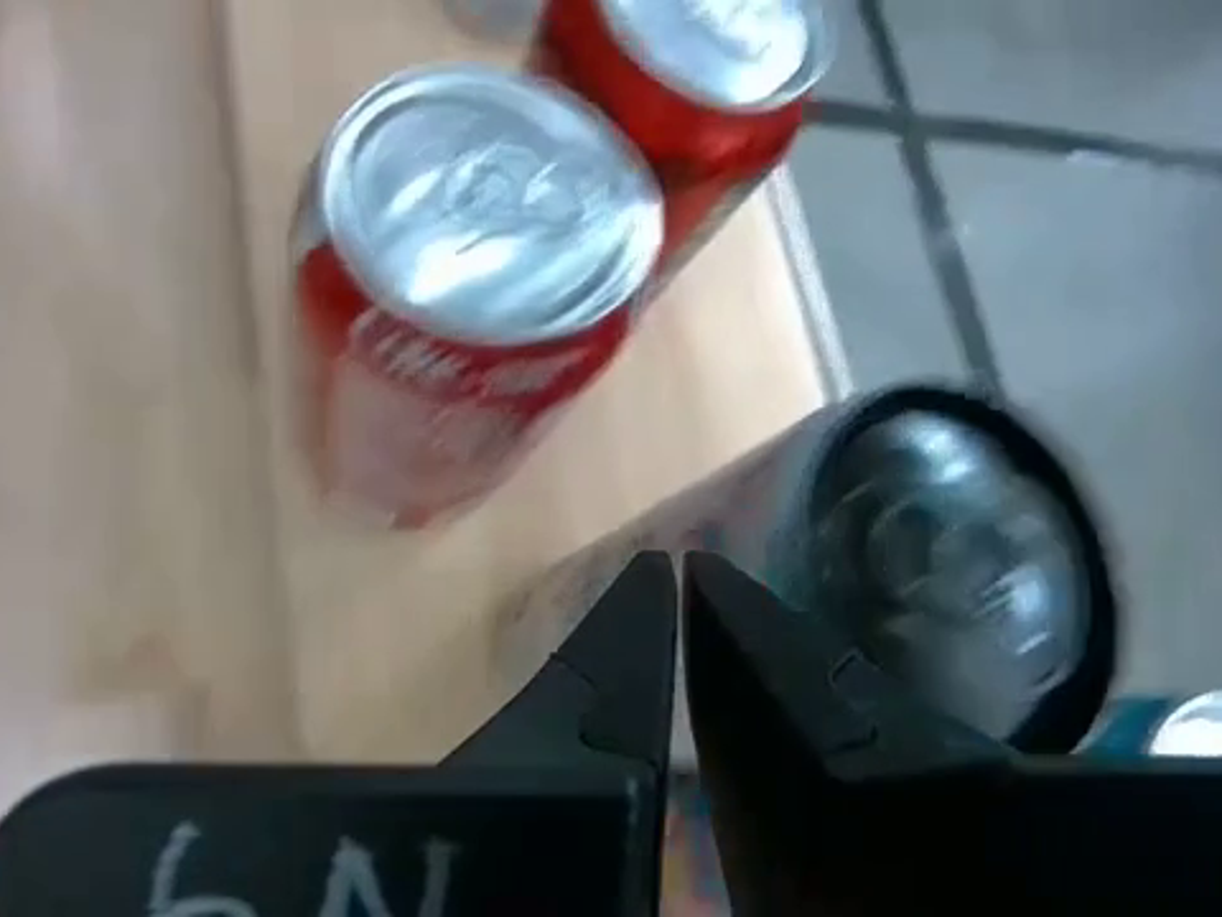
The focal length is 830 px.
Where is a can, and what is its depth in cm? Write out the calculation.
Location: (479, 212)
Edge pixels: (294, 236), (610, 358)
Apparent span = √((610 - 294)² + (358 - 236)²) = 339 px
True span ≈ 5.6 cm
Distance = focal length × true span / apparent span = 830 × 5.6 / 339 = 13.7 cm
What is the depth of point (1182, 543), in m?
1.647
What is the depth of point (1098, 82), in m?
2.045
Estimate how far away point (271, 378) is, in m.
0.242
